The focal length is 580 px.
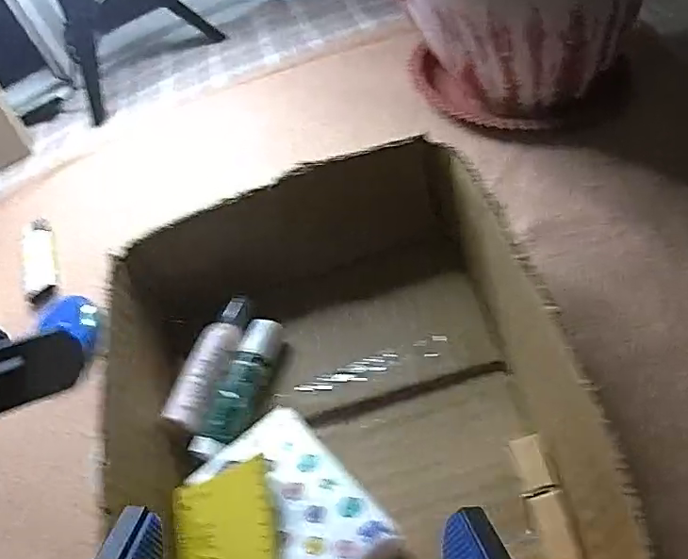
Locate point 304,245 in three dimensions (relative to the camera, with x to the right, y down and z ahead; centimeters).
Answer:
(-1.9, -1.7, 28.6)

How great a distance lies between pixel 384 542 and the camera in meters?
0.19

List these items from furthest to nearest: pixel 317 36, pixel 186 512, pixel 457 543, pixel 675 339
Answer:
pixel 317 36 → pixel 675 339 → pixel 186 512 → pixel 457 543

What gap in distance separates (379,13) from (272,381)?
36.6cm

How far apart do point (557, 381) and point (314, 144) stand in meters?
0.24

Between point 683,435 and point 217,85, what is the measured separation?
425mm

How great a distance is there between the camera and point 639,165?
0.30 metres

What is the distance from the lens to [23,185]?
0.46 metres

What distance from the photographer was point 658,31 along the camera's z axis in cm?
38.2

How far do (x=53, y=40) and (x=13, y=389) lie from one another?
1.700ft

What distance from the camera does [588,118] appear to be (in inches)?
13.12

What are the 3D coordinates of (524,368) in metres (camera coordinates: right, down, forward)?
(0.072, 0.034, 0.222)

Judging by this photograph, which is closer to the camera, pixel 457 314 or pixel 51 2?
pixel 457 314

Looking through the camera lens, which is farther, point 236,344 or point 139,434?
point 236,344

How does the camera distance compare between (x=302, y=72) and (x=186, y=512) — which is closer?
(x=186, y=512)

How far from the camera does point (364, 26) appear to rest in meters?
0.47

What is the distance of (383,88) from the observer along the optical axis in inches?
15.77

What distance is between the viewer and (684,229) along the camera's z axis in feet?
0.89

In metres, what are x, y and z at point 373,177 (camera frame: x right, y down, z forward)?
(0.014, -0.047, 0.267)

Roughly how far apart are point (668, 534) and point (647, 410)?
5.4 cm

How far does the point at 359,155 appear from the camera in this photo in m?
0.26

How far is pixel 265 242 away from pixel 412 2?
0.15m

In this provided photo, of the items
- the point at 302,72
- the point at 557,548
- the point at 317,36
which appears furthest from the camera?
the point at 317,36
